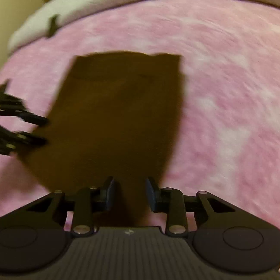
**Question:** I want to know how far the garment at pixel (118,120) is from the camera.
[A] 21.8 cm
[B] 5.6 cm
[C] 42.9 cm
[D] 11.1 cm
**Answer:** A

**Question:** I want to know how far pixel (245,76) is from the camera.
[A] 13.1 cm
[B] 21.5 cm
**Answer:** B

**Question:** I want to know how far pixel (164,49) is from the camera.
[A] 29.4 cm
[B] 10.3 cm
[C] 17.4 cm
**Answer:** A

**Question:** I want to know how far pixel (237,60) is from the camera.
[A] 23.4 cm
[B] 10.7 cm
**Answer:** A

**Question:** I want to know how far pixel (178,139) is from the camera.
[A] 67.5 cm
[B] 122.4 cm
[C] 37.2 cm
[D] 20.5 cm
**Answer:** D

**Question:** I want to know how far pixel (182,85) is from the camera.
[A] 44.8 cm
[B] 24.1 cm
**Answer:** B

